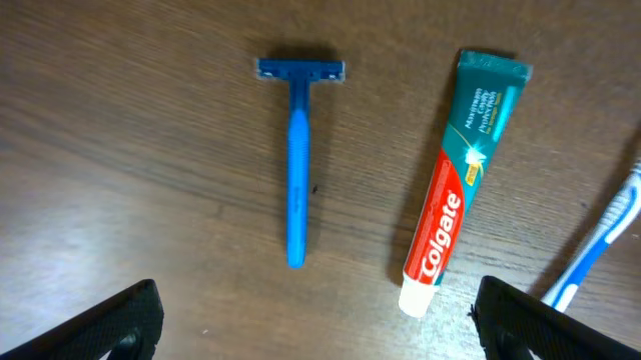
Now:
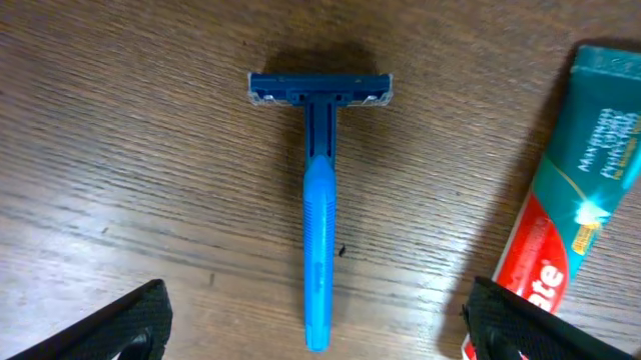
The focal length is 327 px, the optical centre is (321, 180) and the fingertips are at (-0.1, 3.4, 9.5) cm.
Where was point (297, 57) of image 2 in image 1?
[287, 51]
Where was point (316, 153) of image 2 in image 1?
[296, 108]
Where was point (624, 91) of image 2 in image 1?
[488, 78]
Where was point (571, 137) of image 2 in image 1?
[460, 107]
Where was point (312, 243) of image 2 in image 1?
[293, 172]
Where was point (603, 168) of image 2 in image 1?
[479, 126]
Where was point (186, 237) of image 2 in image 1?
[204, 175]
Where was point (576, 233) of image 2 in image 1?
[467, 170]
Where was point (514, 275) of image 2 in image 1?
[431, 204]
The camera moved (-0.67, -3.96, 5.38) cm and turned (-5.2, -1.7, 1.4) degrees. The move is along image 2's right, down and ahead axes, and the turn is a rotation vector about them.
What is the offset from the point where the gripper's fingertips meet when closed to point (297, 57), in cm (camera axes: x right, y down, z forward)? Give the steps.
Same point in image 1: (287, 51)
Lens distortion: small
Without the rotation = (287, 51) rotated by (5.2, 1.7, -1.4) degrees = (292, 17)
Shift in y = 17 - 57 = -40 px
Pixels from centre = 17 - 180 = -163 px
Depth = (focal length · move down - pixels from centre · move ahead) / shift = (327 · (-3.96) - (-163) · 5.38) / (-40) = (-1294.92 - (-876.94)) / (-40) = -417.98 / (-40) = 10.4 cm
Right of the camera = (x - centre x) · depth / focal length = (297 - 321) · 10.4 / 327 = -0.8 cm
Down from the camera = (y - centre y) · depth / focal length = (57 - 180) · 10.4 / 327 = -3.9 cm
Offset = (right, down, depth) - fingertips = (-0.8, -3.9, 10.4) - (-0.1, 3.4, 9.5) = (-0.7, -7.3, 0.9) cm
Would closing now pinch that exact spot? no
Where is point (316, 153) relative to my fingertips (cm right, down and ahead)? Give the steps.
Same point in image 1: (296, 108)
Lens distortion: small
Without the rotation = (296, 108) rotated by (5.2, 1.7, -1.4) degrees = (303, 77)
Shift in y = 77 - 153 = -76 px
Pixels from centre = 77 - 180 = -103 px
Depth = (focal length · move down - pixels from centre · move ahead) / shift = (327 · (-3.96) - (-103) · 5.38) / (-76) = (-1294.92 - (-554.14)) / (-76) = -740.78 / (-76) = 9.7 cm
Right of the camera = (x - centre x) · depth / focal length = (316 - 321) · 9.7 / 327 = -0.1 cm
Down from the camera = (y - centre y) · depth / focal length = (153 - 180) · 9.7 / 327 = -0.8 cm
Offset = (right, down, depth) - fingertips = (-0.1, -0.8, 9.7) - (-0.1, 3.4, 9.5) = (0.0, -4.2, 0.2) cm
Would closing now pinch that exact spot? no
